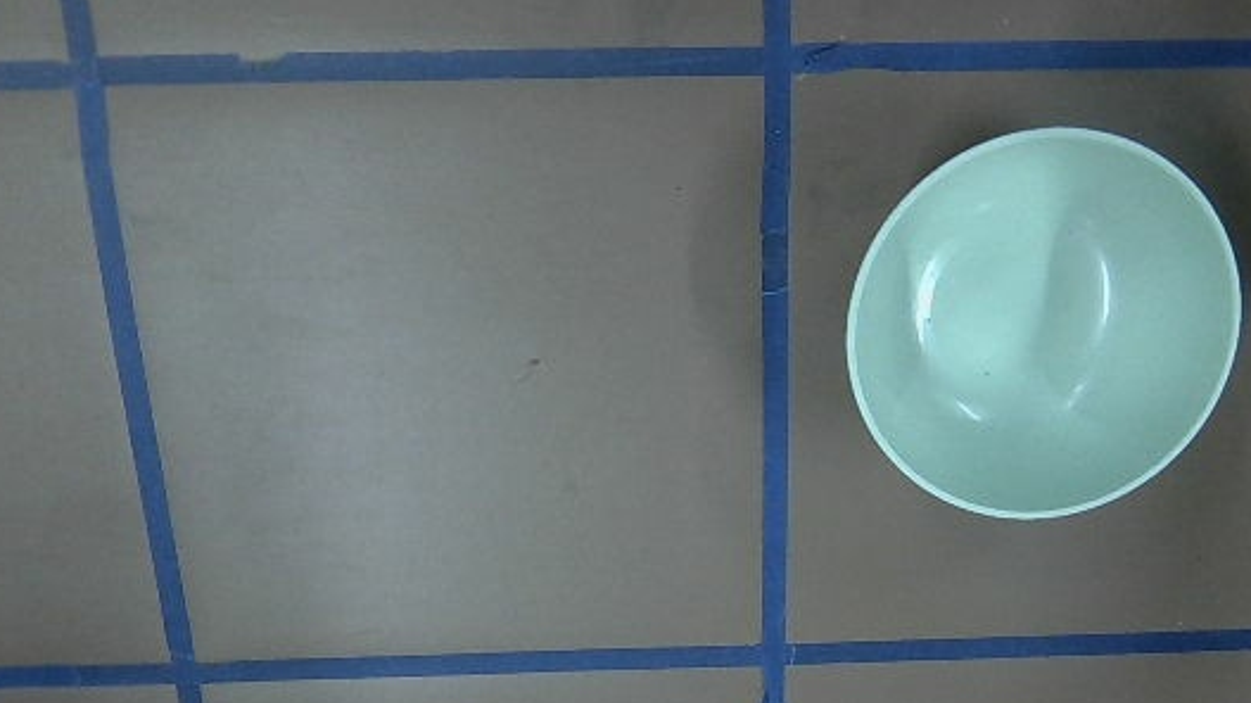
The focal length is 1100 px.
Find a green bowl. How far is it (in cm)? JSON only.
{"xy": [1048, 321], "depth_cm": 42.6}
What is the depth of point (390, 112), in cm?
39.8
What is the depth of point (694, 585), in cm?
46.0
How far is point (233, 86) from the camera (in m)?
0.392
